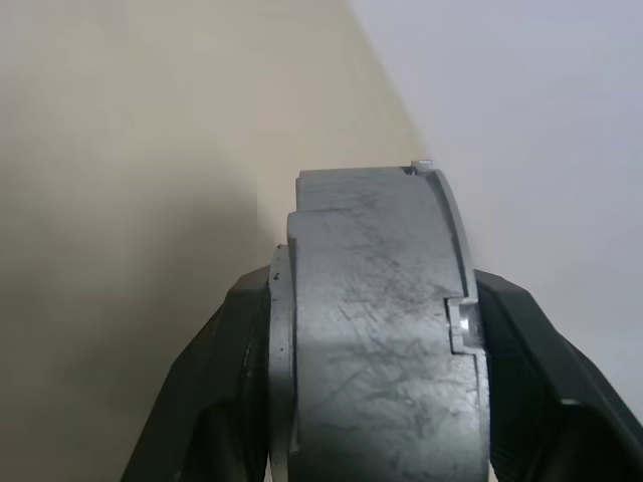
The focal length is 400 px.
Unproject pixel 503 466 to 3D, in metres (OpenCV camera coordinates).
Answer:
(0.032, 0.039, 0.068)

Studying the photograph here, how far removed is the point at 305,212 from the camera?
0.259 feet

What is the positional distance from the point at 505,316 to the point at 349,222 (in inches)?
1.29

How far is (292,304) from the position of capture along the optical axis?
7.0 cm

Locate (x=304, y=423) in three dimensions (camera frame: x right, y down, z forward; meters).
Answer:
(-0.003, 0.028, 0.062)

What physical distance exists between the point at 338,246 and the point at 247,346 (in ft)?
0.079

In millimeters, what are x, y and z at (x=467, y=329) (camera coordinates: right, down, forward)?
(24, 14, 66)

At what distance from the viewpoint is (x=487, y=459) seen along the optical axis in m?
0.062

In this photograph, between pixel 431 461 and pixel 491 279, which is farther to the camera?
pixel 491 279

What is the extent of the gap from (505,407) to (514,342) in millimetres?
12

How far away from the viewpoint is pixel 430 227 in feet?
0.250

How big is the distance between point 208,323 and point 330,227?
0.028m

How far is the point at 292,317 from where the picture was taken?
0.068 m

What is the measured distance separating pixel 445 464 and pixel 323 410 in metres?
0.020

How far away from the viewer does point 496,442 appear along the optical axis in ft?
0.230

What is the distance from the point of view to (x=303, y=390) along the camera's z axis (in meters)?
0.064

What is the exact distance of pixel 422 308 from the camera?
6.8 centimetres

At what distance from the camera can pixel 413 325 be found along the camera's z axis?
2.61 inches

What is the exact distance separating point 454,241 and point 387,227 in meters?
0.013
